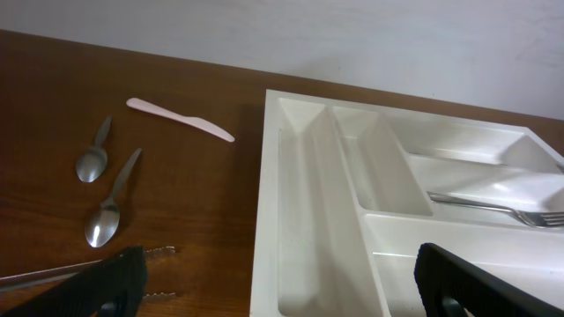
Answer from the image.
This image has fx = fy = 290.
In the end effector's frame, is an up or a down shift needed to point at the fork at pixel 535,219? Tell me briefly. You'd move down.
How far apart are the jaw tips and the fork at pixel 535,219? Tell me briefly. I'd put it at 17.0 inches.
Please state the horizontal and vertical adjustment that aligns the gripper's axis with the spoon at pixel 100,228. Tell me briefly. Go 6.3 inches left and 3.7 inches down.
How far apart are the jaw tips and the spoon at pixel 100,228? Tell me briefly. I'd put it at 8.8 inches.
